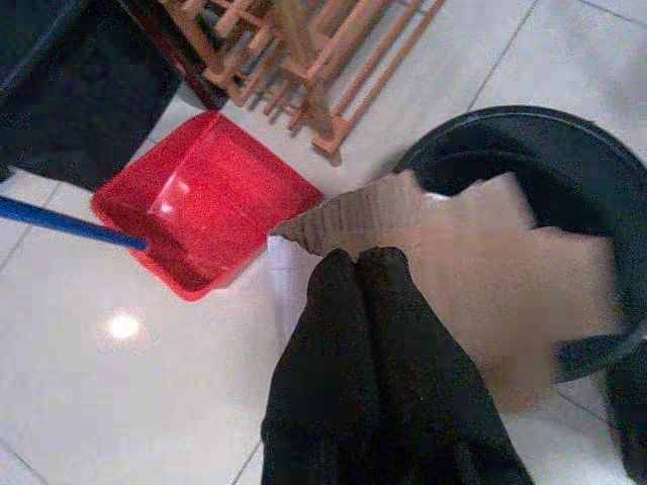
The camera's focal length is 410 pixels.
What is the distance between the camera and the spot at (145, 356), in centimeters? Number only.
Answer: 63.9
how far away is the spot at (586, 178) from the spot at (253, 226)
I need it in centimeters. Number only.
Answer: 47.4
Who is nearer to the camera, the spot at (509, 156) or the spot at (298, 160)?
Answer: spot at (509, 156)
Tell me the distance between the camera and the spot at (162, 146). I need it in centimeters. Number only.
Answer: 66.0
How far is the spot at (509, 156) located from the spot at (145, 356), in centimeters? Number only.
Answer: 58.6
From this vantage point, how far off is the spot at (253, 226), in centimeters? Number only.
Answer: 68.7
